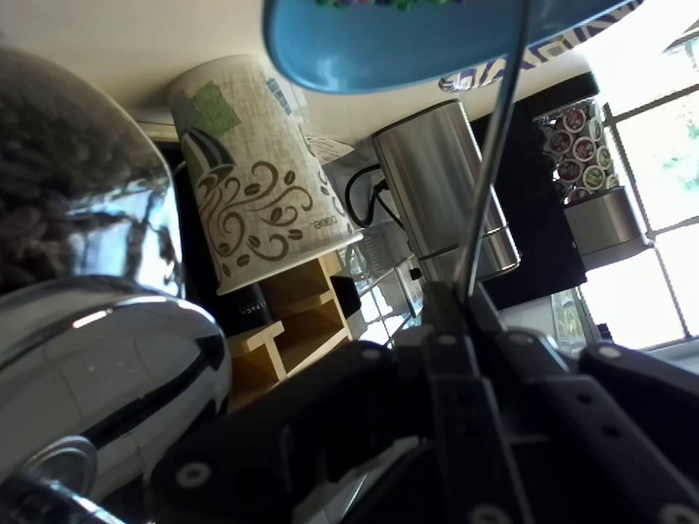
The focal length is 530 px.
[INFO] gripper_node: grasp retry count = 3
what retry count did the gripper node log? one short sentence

The logged grasp retry count is 3.

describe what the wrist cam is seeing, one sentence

A tilted view of a counter by a bright window, with a coffee-themed paper cup, a shiny metal dispenser, a stainless steel appliance, a wooden organizer, a rack of coffee pods and part of a blue dish, with the black gripper in the foreground.

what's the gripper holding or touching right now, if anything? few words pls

a thin metal rod or handle

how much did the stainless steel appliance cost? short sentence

Can't tell its price from a photo.

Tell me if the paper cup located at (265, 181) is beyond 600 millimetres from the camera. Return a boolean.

False

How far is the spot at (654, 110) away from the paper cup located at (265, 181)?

Approximately 4162 millimetres

